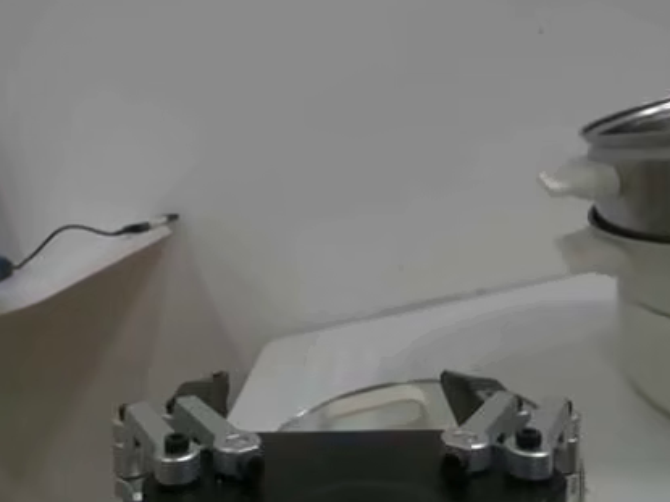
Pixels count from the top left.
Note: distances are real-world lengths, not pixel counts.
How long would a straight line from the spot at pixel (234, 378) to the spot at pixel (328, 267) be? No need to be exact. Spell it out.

two hundred thirty-four millimetres

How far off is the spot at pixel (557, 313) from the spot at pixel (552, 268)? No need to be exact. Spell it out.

one hundred thirty-two millimetres

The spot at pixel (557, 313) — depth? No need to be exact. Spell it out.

six hundred thirty-six millimetres

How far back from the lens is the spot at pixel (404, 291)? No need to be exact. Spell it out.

seven hundred seventy-four millimetres

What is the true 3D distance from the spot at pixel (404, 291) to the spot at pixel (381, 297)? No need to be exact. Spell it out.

thirty-four millimetres

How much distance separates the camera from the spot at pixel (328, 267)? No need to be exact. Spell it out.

seven hundred seventy-three millimetres

